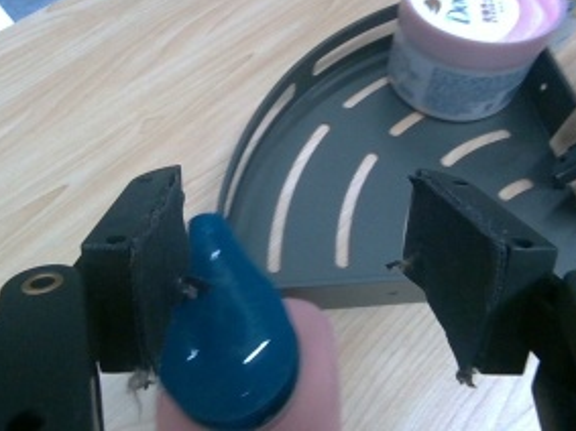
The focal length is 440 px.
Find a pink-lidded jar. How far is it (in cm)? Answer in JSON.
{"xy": [483, 5], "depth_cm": 26.7}
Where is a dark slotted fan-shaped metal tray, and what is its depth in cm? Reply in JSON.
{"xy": [336, 141], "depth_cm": 30.6}
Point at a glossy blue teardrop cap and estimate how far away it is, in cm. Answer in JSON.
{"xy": [231, 344], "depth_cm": 10.5}
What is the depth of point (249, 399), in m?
0.102
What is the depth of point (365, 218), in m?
0.274
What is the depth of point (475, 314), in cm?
8.0
